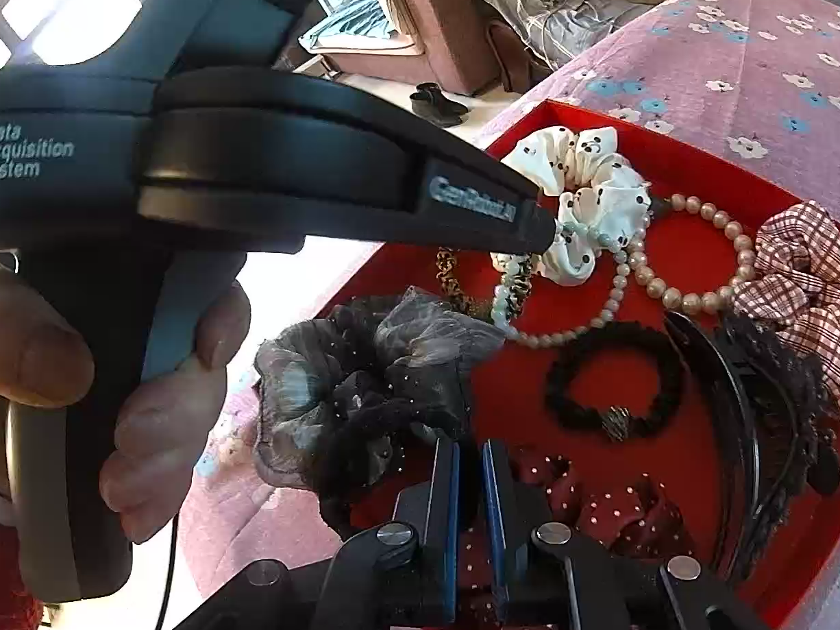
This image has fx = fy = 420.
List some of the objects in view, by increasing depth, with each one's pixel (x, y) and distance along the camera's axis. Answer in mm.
- black beaded bracelet: [617, 422], 157 mm
- pearl bracelet: [712, 302], 162 mm
- pearl bracelet: [501, 312], 181 mm

